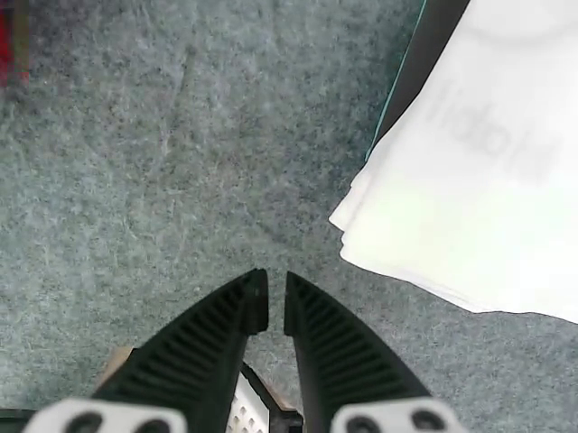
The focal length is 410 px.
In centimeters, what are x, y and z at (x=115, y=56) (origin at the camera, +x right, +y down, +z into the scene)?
(-9.1, -8.0, 20.3)

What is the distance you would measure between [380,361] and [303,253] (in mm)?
151

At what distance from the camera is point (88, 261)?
0.789 feet

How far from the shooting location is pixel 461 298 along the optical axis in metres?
0.194

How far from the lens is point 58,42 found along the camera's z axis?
20.0 centimetres

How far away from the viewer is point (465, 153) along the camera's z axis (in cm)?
16.6

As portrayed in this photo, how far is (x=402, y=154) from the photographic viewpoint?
0.165 meters

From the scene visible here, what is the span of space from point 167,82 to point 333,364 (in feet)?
0.561

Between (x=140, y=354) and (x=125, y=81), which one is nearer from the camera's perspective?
(x=140, y=354)

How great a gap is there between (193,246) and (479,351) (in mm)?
197

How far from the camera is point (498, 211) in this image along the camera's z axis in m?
0.175

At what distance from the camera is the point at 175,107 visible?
0.696 feet

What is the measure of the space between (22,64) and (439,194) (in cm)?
21.1

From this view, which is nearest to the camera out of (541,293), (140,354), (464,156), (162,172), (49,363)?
(140,354)

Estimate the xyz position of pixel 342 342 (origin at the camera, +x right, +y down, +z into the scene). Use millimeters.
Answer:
(11, 31, 100)

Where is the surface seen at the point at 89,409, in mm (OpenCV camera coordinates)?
(-37, 34, 72)

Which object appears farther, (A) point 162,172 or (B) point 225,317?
(A) point 162,172

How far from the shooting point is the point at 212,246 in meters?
0.239

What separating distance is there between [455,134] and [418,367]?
0.175m

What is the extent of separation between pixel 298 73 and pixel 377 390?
0.545 ft

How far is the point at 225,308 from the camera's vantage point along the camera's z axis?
11.2 centimetres

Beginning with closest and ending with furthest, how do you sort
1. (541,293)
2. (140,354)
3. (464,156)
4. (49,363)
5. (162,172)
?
(140,354) < (464,156) < (541,293) < (162,172) < (49,363)

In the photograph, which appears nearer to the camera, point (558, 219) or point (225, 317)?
point (225, 317)
